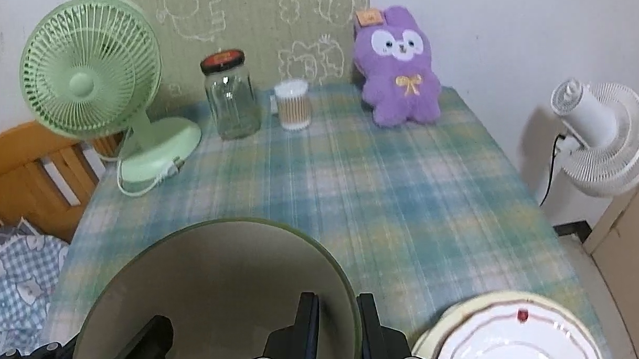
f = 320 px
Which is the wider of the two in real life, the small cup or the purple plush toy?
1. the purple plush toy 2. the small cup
1
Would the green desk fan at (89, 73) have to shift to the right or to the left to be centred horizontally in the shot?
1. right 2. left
1
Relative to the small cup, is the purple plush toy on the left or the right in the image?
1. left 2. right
2
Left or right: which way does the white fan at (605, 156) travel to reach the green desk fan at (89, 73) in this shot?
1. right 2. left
2
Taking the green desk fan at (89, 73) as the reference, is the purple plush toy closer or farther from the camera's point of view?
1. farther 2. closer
1
